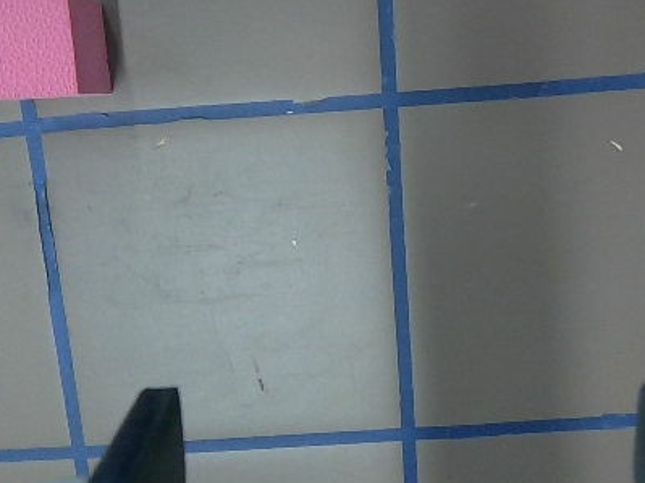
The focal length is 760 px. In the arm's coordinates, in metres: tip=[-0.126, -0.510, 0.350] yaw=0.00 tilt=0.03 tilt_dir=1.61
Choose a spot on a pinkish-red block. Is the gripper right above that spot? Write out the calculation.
Pinkish-red block: at (37, 42)
Going straight down, the gripper lands at: (384, 178)
Error right in the image ≈ -0.200 m
Error up in the image ≈ 0.091 m
Image right, in the arm's axes = (cos(yaw), sin(yaw)) = (cos(0.00), sin(0.00)) = (1.000, 0.000)
Image up, in the arm's axes = (-sin(yaw), cos(yaw)) = (0.000, 1.000)
Move = error right * image right + error up * image up = -0.200 * (1.000, 0.000) + 0.091 * (0.000, 1.000) = (-0.200, 0.091) m
Target = tip + move = (-0.126, -0.510) + (-0.200, 0.091) = (-0.326, -0.419) m
Distance to move = sqrt((-0.200)^2 + 0.091^2) = 0.220 m
Lined up (within 0.02 m)? 0.220 >= 0.02, so no
